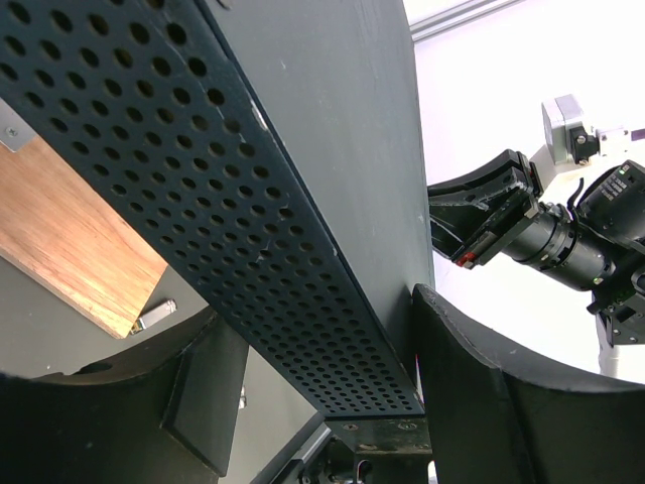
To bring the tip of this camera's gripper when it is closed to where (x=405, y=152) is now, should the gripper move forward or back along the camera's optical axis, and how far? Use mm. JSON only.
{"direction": "forward", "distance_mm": 64}

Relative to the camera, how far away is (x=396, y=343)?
11.6cm

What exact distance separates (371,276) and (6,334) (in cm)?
32.2

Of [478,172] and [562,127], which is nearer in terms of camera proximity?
[562,127]

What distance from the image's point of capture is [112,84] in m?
0.062

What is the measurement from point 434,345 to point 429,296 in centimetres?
1.9

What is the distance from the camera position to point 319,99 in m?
0.090

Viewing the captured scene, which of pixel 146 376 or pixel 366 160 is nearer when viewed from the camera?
pixel 146 376

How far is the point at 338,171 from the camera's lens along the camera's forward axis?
3.65 inches

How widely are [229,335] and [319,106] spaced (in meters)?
0.071

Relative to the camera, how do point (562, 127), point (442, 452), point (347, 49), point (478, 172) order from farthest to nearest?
point (478, 172) → point (562, 127) → point (347, 49) → point (442, 452)

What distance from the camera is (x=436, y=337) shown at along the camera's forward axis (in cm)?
11.0

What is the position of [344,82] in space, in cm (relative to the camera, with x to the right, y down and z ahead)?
(0.5, -4.7, 11.5)

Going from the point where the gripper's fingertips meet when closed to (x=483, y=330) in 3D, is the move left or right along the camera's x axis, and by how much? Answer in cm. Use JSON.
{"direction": "right", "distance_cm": 3.8}

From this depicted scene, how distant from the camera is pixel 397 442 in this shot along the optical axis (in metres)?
0.166

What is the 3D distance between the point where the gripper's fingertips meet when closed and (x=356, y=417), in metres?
0.050

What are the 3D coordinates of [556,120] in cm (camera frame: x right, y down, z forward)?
(17.1, -9.1, 29.1)

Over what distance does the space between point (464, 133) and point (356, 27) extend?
0.768m

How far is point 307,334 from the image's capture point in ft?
0.365

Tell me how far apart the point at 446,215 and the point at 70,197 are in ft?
1.106

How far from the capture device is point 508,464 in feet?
0.225

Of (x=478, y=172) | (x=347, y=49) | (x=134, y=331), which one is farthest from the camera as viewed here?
(x=134, y=331)

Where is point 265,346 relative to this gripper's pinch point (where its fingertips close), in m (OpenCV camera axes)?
(-0.020, 0.012, -0.031)

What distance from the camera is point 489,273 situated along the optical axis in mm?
835

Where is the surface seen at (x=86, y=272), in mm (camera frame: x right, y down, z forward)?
(-214, 27, 346)

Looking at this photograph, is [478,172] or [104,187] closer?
[104,187]

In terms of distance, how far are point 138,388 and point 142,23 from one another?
0.183 ft
